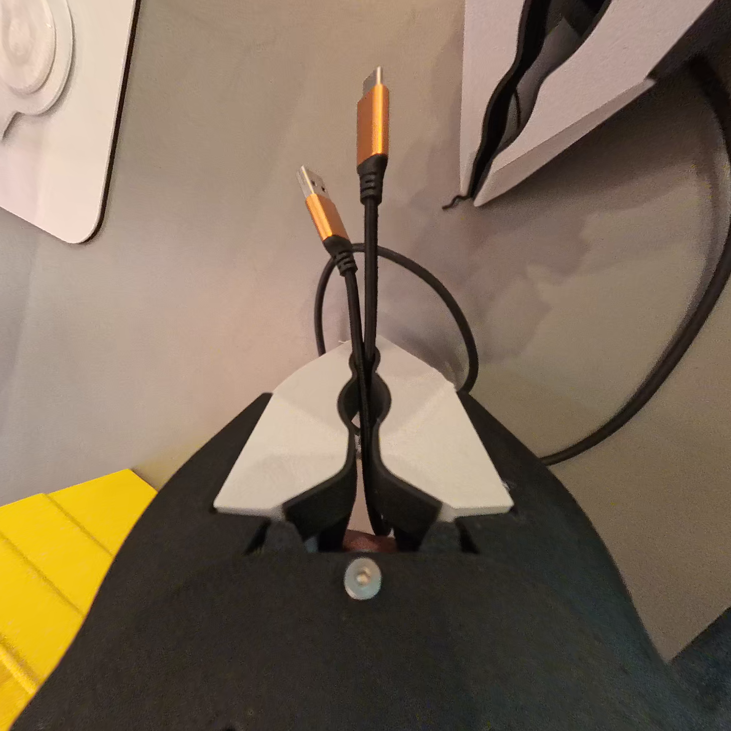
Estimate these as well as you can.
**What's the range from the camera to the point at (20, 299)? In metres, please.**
0.257

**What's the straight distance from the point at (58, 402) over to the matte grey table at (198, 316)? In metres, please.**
0.171

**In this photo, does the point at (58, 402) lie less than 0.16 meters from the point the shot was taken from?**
No.

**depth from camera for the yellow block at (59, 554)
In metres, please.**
0.164

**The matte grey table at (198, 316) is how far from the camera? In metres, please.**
0.201

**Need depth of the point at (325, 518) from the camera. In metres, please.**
0.071

